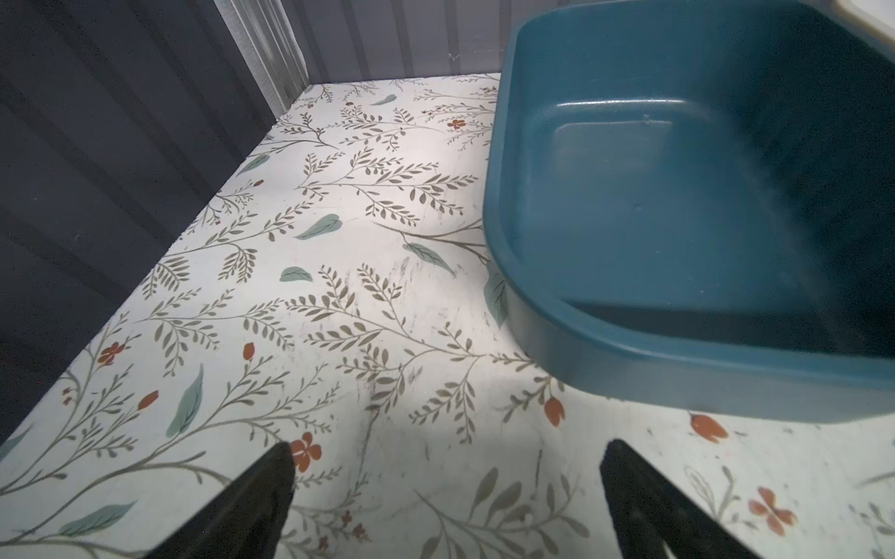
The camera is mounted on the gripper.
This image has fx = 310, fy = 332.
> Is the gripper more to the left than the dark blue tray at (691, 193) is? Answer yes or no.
Yes
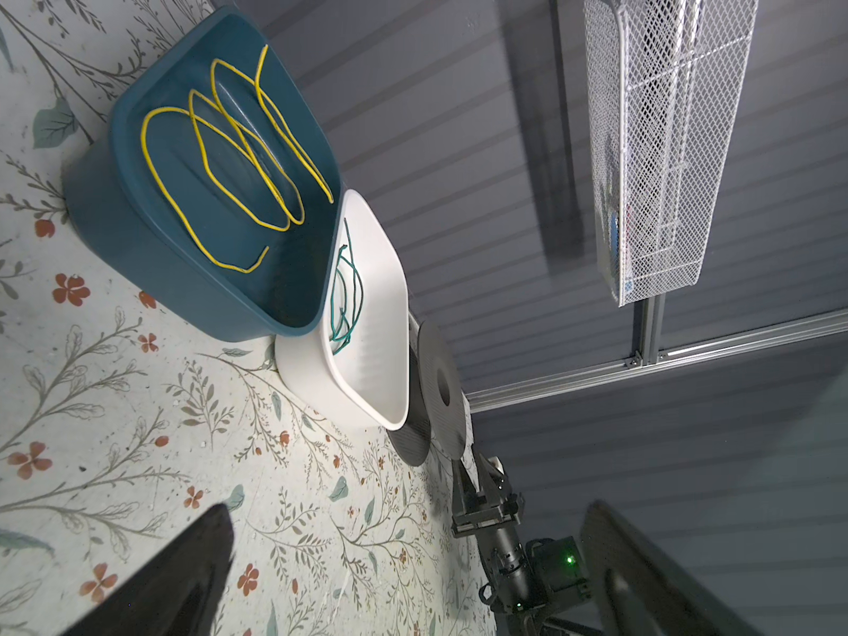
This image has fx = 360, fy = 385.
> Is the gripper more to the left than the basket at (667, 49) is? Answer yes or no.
Yes
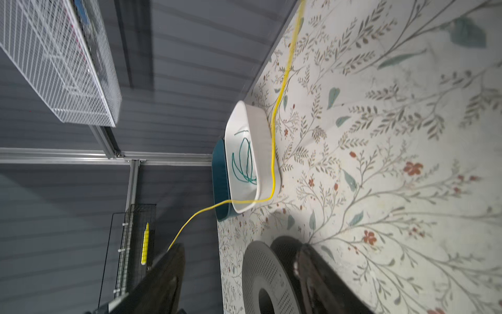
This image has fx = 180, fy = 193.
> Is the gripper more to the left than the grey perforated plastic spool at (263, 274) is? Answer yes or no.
Yes
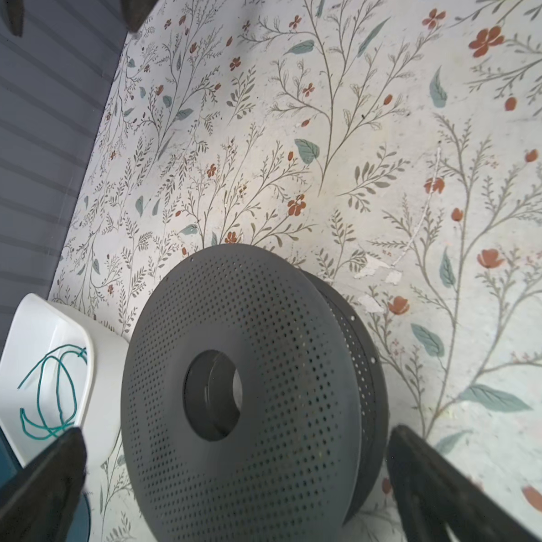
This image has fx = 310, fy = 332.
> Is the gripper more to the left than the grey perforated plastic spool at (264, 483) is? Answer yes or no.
Yes
